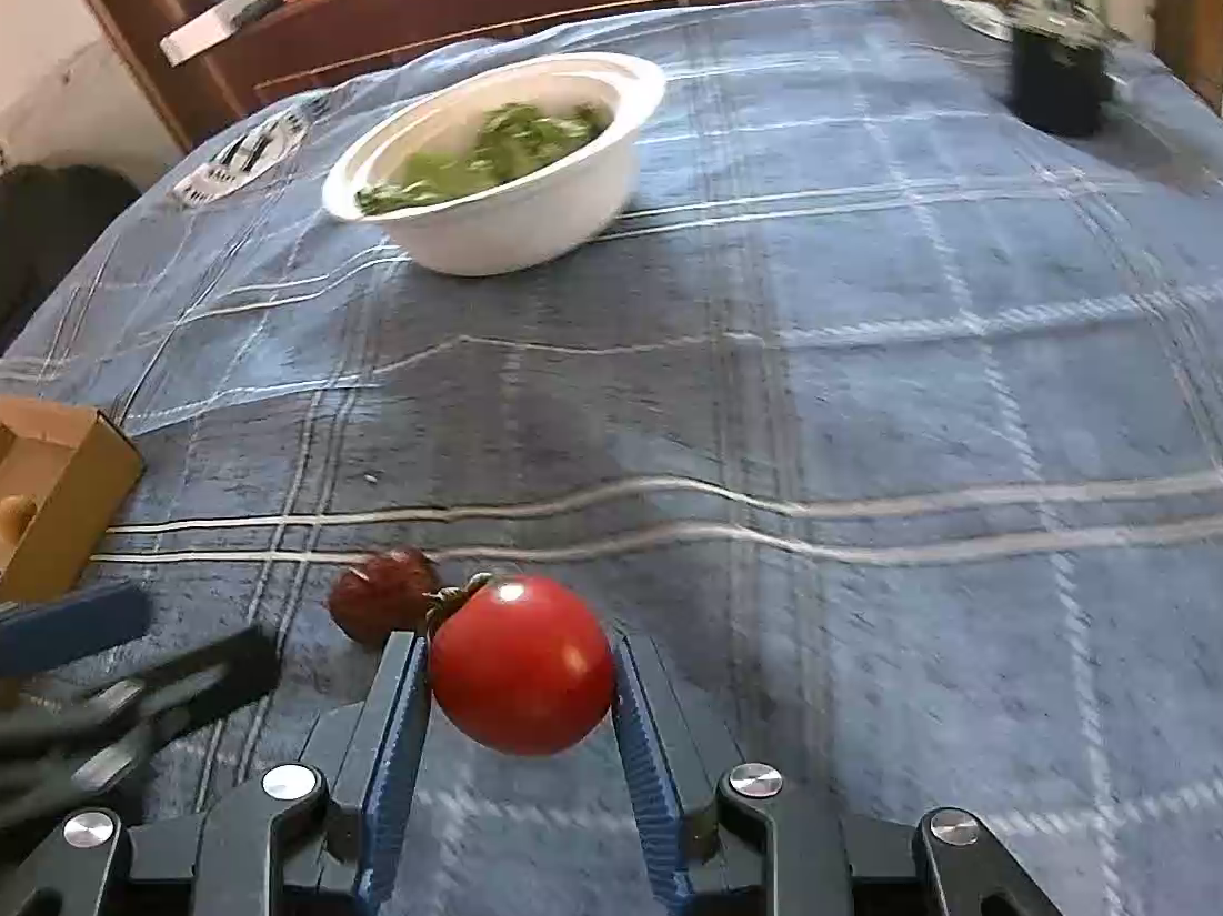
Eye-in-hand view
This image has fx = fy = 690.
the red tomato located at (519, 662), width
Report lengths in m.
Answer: 0.030 m
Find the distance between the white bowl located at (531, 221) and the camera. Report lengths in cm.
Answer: 24.1 cm
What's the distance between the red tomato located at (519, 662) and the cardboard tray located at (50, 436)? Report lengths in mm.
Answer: 362 mm
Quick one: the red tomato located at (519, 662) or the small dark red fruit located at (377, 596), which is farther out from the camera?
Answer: the small dark red fruit
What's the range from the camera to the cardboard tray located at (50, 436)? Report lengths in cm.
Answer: 33.7 cm
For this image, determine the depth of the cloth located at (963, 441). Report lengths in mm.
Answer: 160 mm
